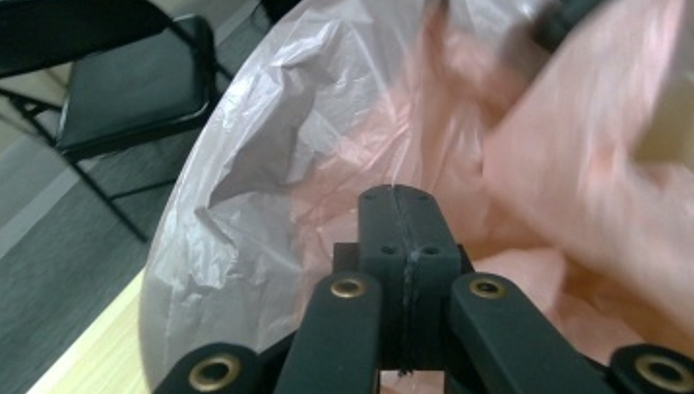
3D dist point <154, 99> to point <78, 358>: 709 mm.
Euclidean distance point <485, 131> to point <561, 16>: 44 mm.
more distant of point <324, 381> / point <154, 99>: Point <154, 99>.
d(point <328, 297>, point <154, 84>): 1113 mm.
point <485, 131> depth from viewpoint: 156 mm.
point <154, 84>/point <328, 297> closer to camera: Point <328, 297>.
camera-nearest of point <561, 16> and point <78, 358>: Point <561, 16>.
